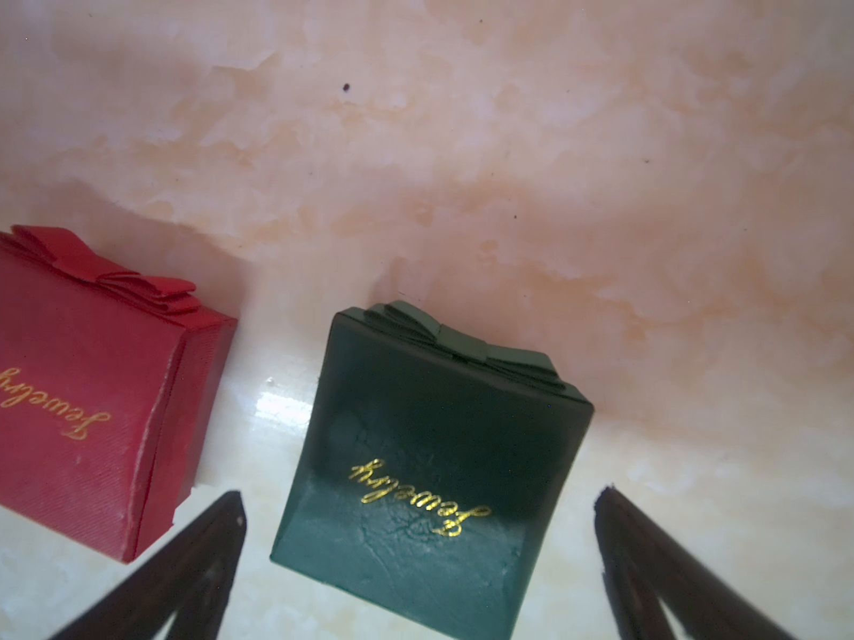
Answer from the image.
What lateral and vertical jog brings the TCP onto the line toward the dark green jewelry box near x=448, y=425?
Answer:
In the wrist camera view, aligning the jaws with the dark green jewelry box near x=448, y=425 takes a move of 0.009 m right and 0.010 m up.
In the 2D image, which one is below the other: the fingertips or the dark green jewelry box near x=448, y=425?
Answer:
The fingertips appear below the dark green jewelry box near x=448, y=425 in the 2D image.
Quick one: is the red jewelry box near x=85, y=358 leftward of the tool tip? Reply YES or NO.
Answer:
YES
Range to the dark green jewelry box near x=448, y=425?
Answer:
The distance between the lens and the dark green jewelry box near x=448, y=425 is 0.109 m.
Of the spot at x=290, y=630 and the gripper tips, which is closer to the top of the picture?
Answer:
The gripper tips are nearer the top of the picture than the spot at x=290, y=630.
